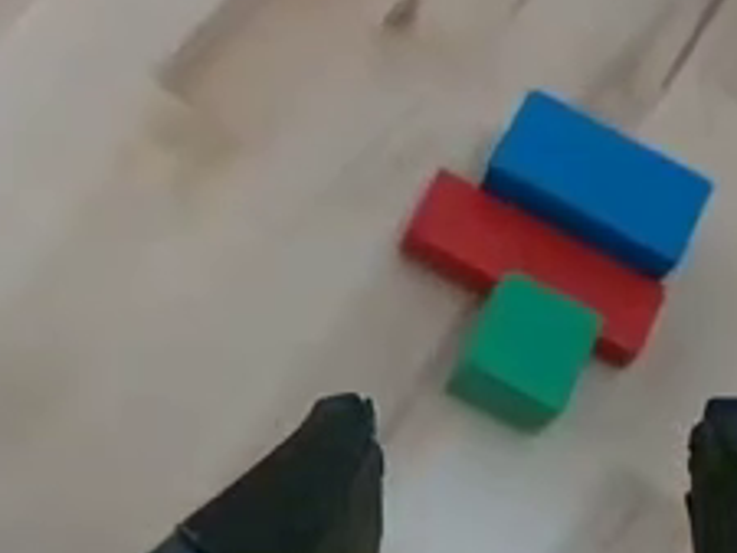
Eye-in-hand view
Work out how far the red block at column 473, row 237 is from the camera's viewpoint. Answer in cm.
30.1 centimeters
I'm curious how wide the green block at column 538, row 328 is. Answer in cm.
2.9 centimeters
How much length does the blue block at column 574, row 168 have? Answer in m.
0.059 meters
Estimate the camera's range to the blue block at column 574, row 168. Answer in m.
0.300 meters
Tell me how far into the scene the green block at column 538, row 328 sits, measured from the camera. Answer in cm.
28.1 centimeters
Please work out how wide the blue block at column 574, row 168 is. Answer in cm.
3.4 centimeters
